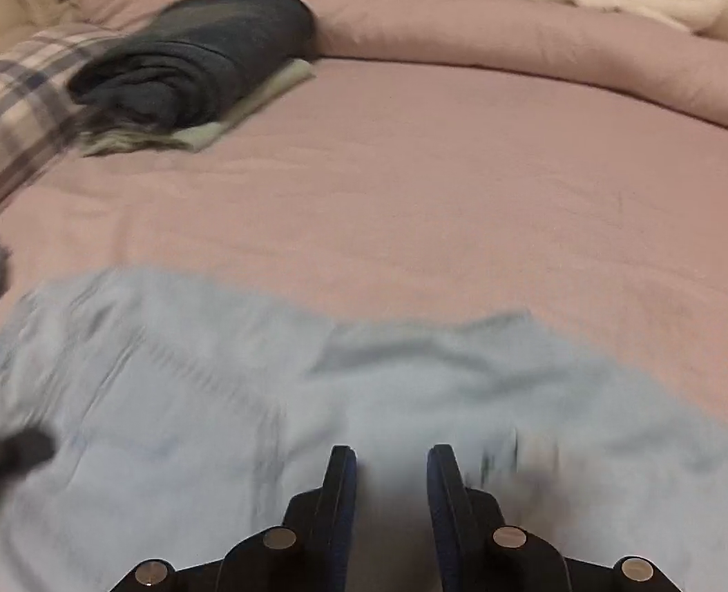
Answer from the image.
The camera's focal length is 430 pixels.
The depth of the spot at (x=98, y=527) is 4.2 in.
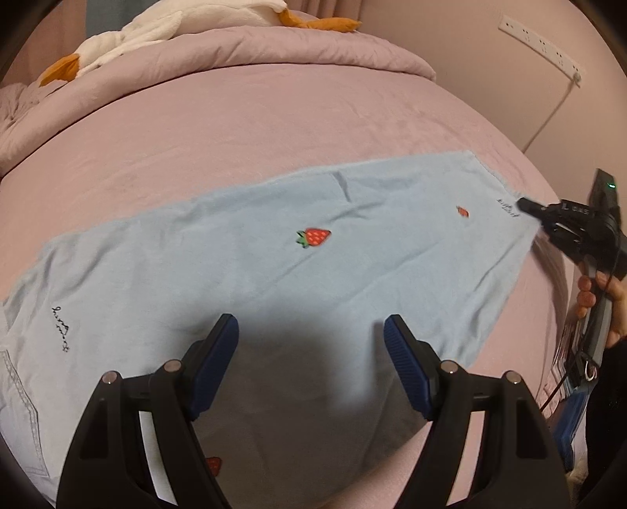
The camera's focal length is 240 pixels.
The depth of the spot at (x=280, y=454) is 3.4 in.
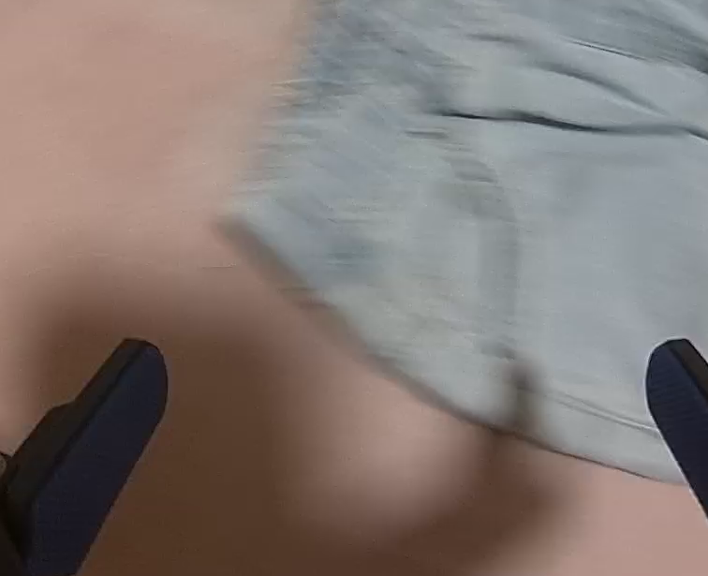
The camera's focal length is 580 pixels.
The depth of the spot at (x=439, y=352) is 6.5 in.
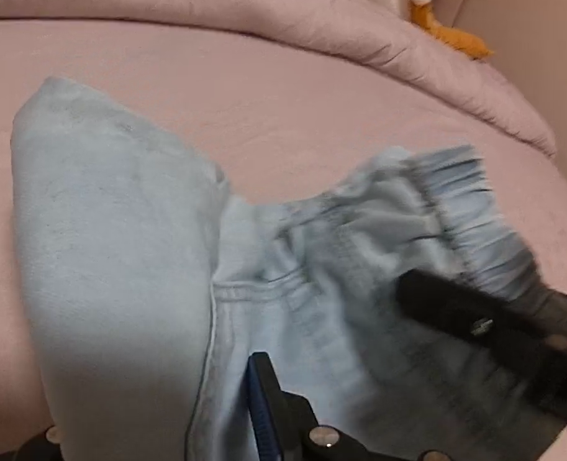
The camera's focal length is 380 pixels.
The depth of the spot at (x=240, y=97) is 11.4 in.
